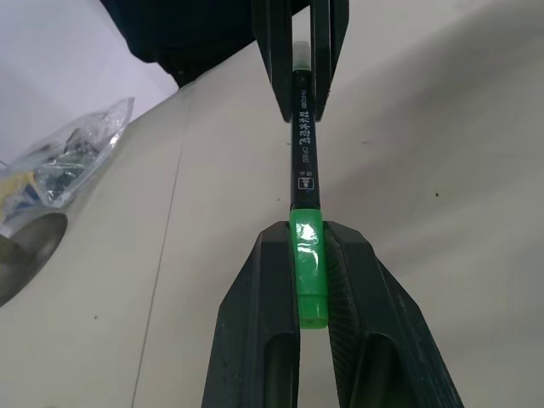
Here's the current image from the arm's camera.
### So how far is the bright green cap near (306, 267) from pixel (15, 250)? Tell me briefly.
Roughly 55.1 cm.

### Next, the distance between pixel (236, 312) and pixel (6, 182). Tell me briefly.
Roughly 65.2 cm.

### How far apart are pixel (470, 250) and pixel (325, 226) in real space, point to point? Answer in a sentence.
My estimate is 11.8 cm.

